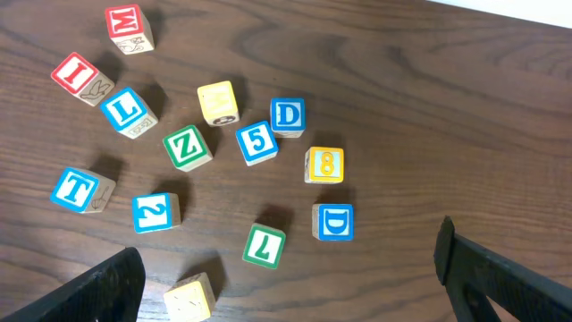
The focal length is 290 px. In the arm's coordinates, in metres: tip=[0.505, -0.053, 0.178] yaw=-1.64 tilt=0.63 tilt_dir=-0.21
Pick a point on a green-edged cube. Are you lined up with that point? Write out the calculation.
Green-edged cube: pixel (266, 238)
Going straight down, the gripper lands at: (265, 236)
Gap right in the picture ≈ 0.001 m
Gap up in the picture ≈ -0.002 m
Picture right, in the arm's axes = (cos(yaw), sin(yaw)) = (cos(-1.64), sin(-1.64)) = (-0.069, -0.998)
Picture up, in the arm's axes = (-sin(yaw), cos(yaw)) = (0.998, -0.069)
Move = gap right · picture right + gap up · picture up = 0.001 · (-0.069, -0.998) + (-0.002) · (0.998, -0.069) = (-0.002, -0.001) m
Target = tip + move = (0.505, -0.053) + (-0.002, -0.001) = (0.503, -0.054) m
Distance to move = √((-0.002)² + (-0.001)²) = 0.002 m
Lined up (within 0.02 m)? 0.002 < 0.02, so yes
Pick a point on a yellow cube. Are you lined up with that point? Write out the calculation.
Yellow cube: pixel (217, 99)
Going straight down, the gripper lands at: (265, 236)
Gap right in the picture ≈ -0.045 m
Gap up in the picture ≈ 0.118 m
Picture right, in the arm's axes = (cos(yaw), sin(yaw)) = (cos(-1.64), sin(-1.64)) = (-0.069, -0.998)
Picture up, in the arm's axes = (-sin(yaw), cos(yaw)) = (0.998, -0.069)
Move = gap right · picture right + gap up · picture up = -0.045 · (-0.069, -0.998) + 0.118 · (0.998, -0.069) = (0.121, 0.037) m
Target = tip + move = (0.505, -0.053) + (0.121, 0.037) = (0.626, -0.016) m
Distance to move = √(0.121² + 0.037²) = 0.127 m
Lined up (within 0.02 m)? 0.127 ≥ 0.02, so no
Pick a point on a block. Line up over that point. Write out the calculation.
Block: pixel (76, 75)
Going straight down, the gripper lands at: (265, 236)
Gap right in the picture ≈ -0.167 m
Gap up in the picture ≈ 0.134 m
Picture right, in the arm's axes = (cos(yaw), sin(yaw)) = (cos(-1.64), sin(-1.64)) = (-0.069, -0.998)
Picture up, in the arm's axes = (-sin(yaw), cos(yaw)) = (0.998, -0.069)
Move = gap right · picture right + gap up · picture up = -0.167 · (-0.069, -0.998) + 0.134 · (0.998, -0.069) = (0.145, 0.157) m
Target = tip + move = (0.505, -0.053) + (0.145, 0.157) = (0.650, 0.104) m
Distance to move = √(0.145² + 0.157²) = 0.214 m
Lined up before moving (within 0.02 m)? 0.214 ≥ 0.02, so no
